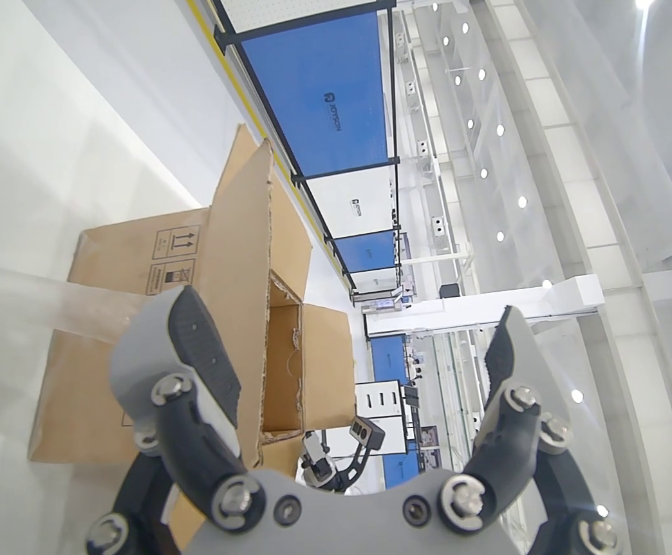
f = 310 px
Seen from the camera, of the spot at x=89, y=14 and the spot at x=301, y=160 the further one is the spot at x=301, y=160.
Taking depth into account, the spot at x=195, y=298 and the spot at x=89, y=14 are 5.3 ft apart.
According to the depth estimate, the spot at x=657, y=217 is 11.7 ft from the camera.
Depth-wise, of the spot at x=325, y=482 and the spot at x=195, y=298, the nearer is the spot at x=195, y=298.
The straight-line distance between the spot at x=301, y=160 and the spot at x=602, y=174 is 14.5 ft.
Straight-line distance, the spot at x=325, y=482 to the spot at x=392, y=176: 10.5 ft.
